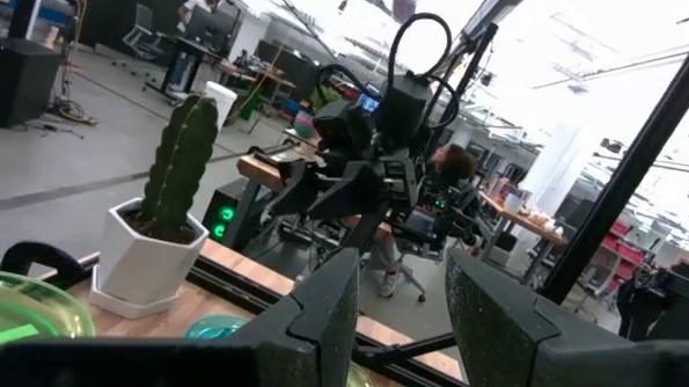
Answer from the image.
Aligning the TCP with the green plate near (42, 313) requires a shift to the left.
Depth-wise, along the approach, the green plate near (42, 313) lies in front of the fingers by 154 mm.
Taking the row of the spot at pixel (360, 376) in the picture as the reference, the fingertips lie above it.
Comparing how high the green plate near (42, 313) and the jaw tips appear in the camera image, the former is lower.
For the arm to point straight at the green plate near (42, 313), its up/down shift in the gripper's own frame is 134 mm down.
